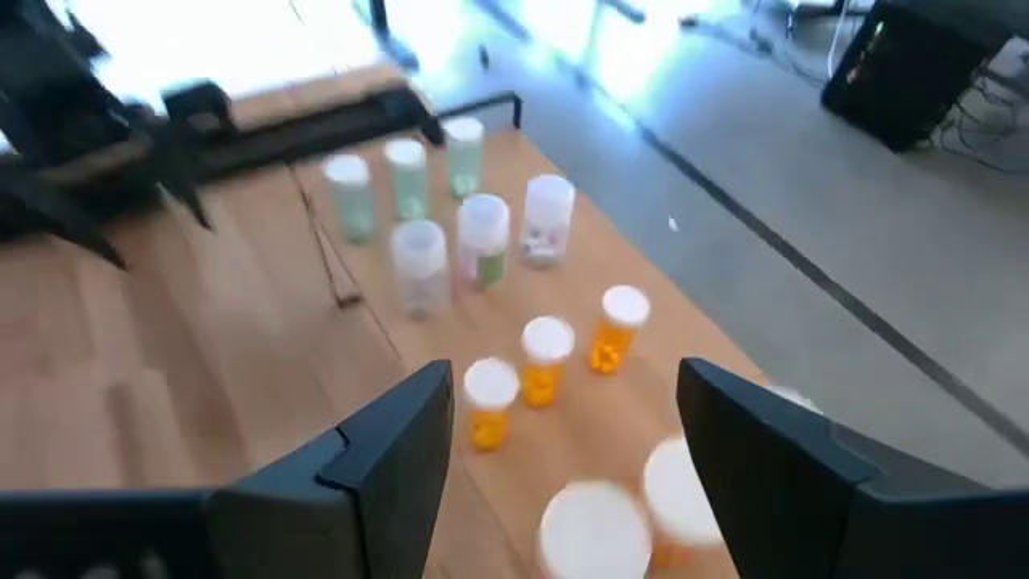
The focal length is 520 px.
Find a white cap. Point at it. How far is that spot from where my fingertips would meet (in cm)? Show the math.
Where the fingertips would meet: pixel (574, 379), depth ≈ 10.9 cm
White cap: pixel (595, 533), depth ≈ 21.0 cm
Ahead = object depth - fingertip depth = 21.0 - 10.9 = 10.1 cm
Right of the fingertips ≈ 1.8 cm
Down from the fingertips ≈ 8.0 cm
Straight-line distance = sqrt(ahead^2 + right^2 + down^2) = sqrt(10.1^2 + 1.8^2 + 8.0^2) = 13.0 cm
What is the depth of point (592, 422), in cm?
41.1
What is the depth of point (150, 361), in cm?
45.2
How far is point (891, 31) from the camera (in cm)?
210.4
